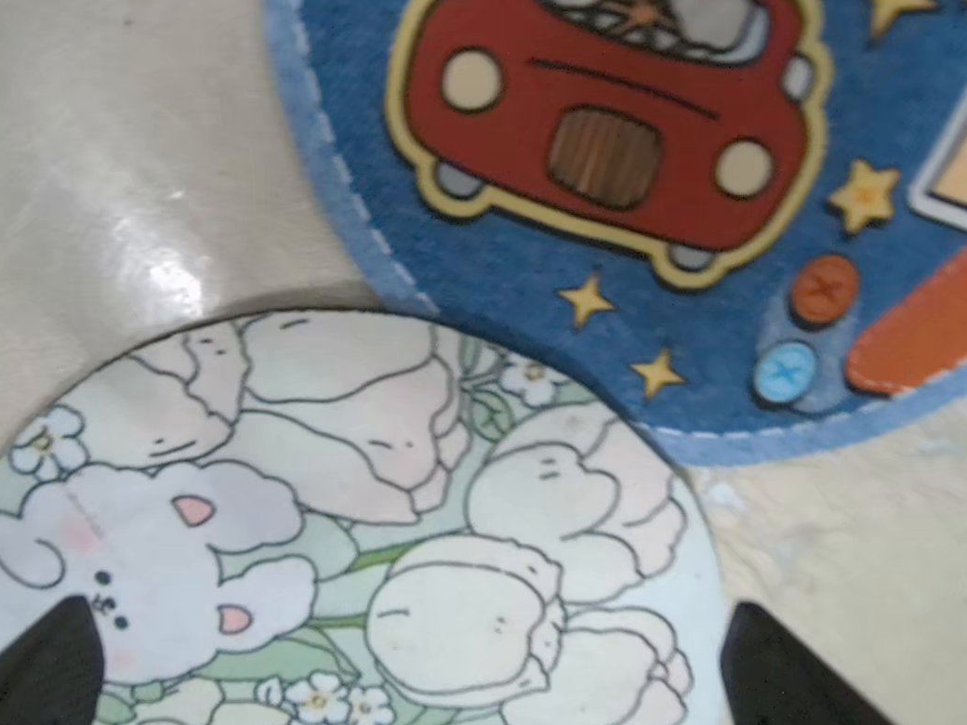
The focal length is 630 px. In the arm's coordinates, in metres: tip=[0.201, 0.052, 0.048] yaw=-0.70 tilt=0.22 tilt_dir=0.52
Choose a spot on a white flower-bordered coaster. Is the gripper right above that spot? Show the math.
White flower-bordered coaster: pixel (378, 547)
Where the gripper would land: (424, 492)
Gap right in the image ≈ -0.010 m
Gap up in the image ≈ -0.013 m
Image right, in the arm's axes = (cos(yaw), sin(yaw)) = (cos(-0.70), sin(-0.70)) = (0.765, -0.644)
Image up, in the arm's axes = (-sin(yaw), cos(yaw)) = (0.644, 0.765)
Move = gap right · image right + gap up · image up = -0.010 · (0.765, -0.644) + (-0.013) · (0.644, 0.765) = (-0.016, -0.004) m
Target = tip + move = (0.201, 0.052) + (-0.016, -0.004) = (0.185, 0.048) m
Distance to move = √((-0.016)² + (-0.004)²) = 0.016 m
Lined up (within 0.02 m)? 0.016 < 0.02, so yes
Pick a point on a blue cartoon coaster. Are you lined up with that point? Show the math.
Blue cartoon coaster: pixel (775, 51)
Where the gripper would land: (424, 492)
Gap right in the image ≈ 0.062 m
Gap up in the image ≈ 0.082 m
Image right, in the arm's axes = (cos(yaw), sin(yaw)) = (cos(-0.70), sin(-0.70)) = (0.765, -0.644)
Image up, in the arm's axes = (-sin(yaw), cos(yaw)) = (0.644, 0.765)
Move = gap right · image right + gap up · image up = 0.062 · (0.765, -0.644) + 0.082 · (0.644, 0.765) = (0.100, 0.023) m
Target = tip + move = (0.201, 0.052) + (0.100, 0.023) = (0.301, 0.075) m
Distance to move = √(0.100² + 0.023²) = 0.103 m
Lined up (within 0.02 m)? 0.103 ≥ 0.02, so no
